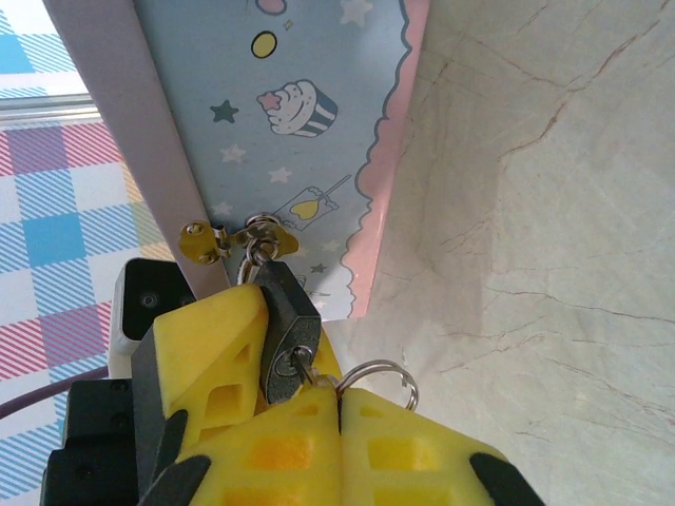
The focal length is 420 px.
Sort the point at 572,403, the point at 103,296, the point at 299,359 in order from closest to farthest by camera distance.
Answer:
1. the point at 299,359
2. the point at 572,403
3. the point at 103,296

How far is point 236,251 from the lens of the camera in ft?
0.470

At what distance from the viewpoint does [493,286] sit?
0.164m

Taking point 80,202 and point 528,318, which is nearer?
point 528,318

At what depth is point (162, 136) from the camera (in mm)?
110

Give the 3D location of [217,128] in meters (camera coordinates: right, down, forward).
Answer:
(-0.031, -0.034, 0.112)

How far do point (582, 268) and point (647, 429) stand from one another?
1.93 inches

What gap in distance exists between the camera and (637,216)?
0.109 metres

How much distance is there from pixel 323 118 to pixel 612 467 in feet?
0.467

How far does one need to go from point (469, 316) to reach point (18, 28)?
2.520 ft

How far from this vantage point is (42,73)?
0.702m

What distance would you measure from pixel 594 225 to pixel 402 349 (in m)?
0.146

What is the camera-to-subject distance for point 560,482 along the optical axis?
15.4 centimetres

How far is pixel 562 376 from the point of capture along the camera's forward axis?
14.2 centimetres

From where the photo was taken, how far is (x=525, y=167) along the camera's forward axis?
0.138m

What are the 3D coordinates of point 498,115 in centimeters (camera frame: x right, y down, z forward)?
(5.8, -4.8, 14.3)

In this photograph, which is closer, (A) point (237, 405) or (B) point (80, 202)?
(A) point (237, 405)

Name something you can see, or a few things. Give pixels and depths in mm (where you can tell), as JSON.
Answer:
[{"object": "tin", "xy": [307, 117]}, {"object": "key", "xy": [307, 369], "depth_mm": 119}, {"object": "padlock", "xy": [287, 337], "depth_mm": 112}]
